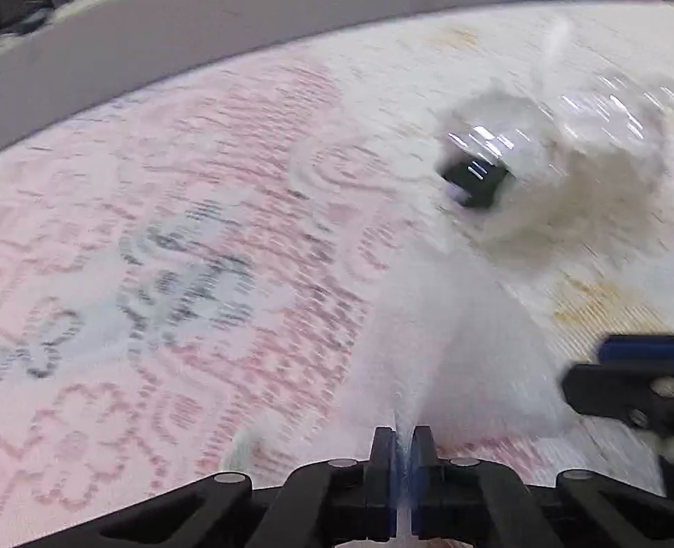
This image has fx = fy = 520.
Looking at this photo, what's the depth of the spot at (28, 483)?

17.6 centimetres.

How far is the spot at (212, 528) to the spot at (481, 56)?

36.9 centimetres.

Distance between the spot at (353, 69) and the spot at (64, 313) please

25.3 centimetres.

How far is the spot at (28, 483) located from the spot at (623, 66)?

44.6 centimetres.

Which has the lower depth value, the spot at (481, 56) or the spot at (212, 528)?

The spot at (212, 528).

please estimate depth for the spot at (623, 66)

32.9 centimetres.

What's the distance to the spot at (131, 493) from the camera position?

16.9 centimetres.

